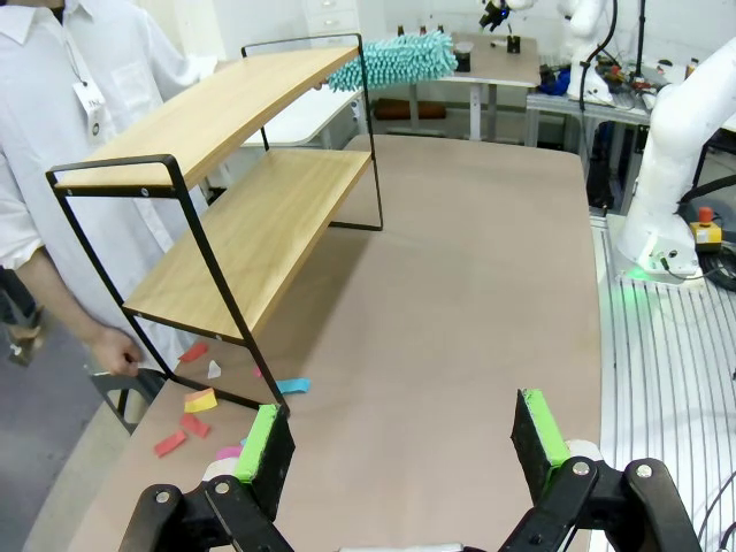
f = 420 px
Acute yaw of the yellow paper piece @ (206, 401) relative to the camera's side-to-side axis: 21 deg
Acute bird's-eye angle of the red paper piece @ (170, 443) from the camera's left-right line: 39 deg
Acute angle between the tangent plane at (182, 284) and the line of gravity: 89 deg
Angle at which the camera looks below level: 42 deg
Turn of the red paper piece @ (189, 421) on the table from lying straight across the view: 27 deg
